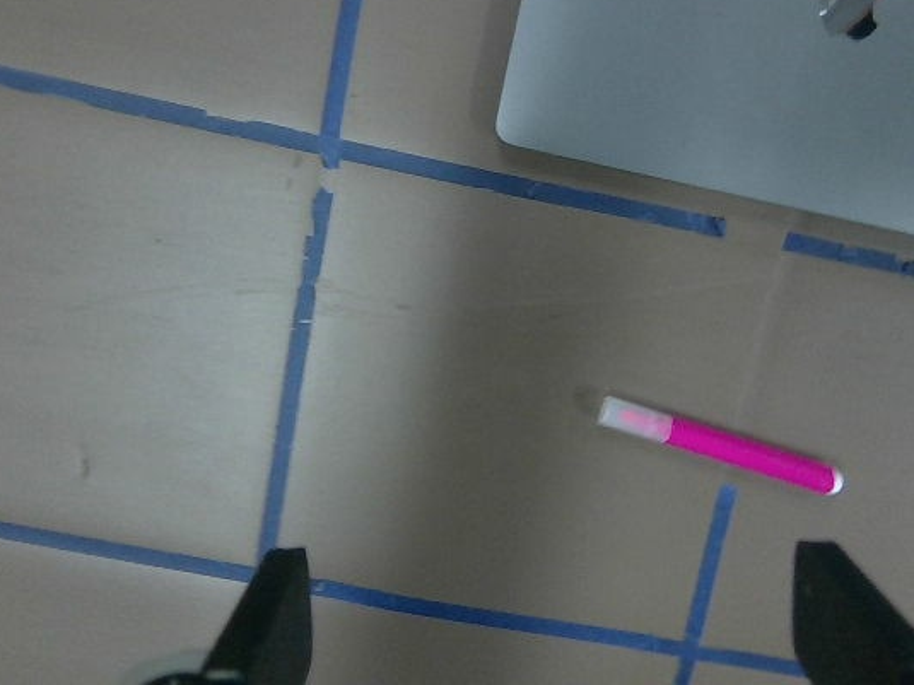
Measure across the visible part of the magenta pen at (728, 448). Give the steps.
Physical size ≈ 13.8 cm
Opposite edges: (601, 408), (842, 484)
Size in pixels = √((842 - 601)² + (484 - 408)²) = 253 px
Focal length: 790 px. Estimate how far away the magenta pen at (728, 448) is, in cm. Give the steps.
Depth = focal length × physical size / size in pixels = 790 × 13.8 / 253 = 43.1 cm
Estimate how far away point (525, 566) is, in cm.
43.8
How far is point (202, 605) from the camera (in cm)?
43.9
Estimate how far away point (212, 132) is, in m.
0.399
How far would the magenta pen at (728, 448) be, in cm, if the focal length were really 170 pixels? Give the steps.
Depth = focal length × physical size / size in pixels = 170 × 13.8 / 253 = 9.3 cm
